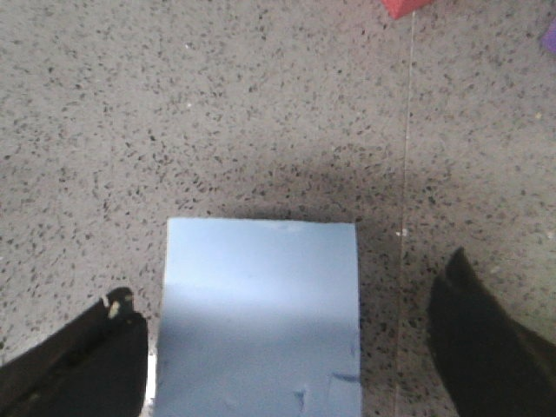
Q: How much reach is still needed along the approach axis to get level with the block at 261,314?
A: 1.0 centimetres
